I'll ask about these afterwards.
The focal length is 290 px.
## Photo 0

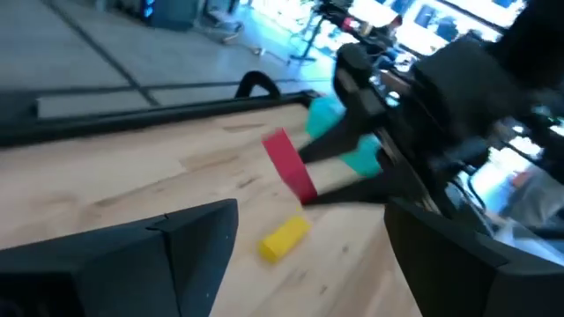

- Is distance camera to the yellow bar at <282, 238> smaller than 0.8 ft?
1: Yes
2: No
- 2
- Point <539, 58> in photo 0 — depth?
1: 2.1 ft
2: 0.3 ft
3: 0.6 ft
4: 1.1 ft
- 3
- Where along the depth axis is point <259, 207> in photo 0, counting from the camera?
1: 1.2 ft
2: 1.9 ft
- 1
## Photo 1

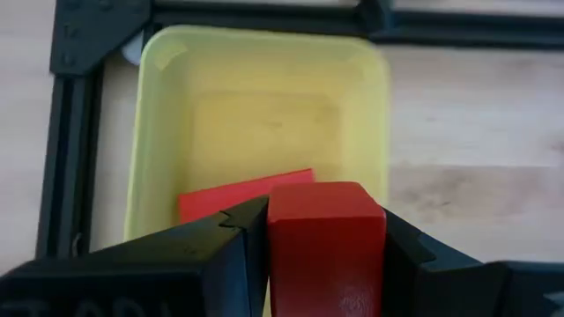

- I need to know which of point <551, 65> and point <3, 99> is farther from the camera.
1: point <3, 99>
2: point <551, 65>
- 2
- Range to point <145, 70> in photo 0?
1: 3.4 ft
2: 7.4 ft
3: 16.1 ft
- 2
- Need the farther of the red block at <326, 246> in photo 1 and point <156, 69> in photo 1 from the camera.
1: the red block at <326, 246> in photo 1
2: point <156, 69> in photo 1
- 2
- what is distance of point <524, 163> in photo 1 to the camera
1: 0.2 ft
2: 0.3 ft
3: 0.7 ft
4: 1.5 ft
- 3
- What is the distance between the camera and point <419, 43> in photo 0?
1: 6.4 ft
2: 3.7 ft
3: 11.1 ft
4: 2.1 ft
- 3
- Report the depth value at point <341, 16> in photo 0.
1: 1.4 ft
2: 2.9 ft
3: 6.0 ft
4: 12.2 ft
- 4
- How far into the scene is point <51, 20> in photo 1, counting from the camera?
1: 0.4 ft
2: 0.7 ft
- 2
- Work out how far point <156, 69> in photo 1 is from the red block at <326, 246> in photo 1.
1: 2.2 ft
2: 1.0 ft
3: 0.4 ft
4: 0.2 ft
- 3
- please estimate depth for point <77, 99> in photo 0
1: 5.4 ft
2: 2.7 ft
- 1
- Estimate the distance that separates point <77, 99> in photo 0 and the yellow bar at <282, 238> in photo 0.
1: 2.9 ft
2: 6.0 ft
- 2
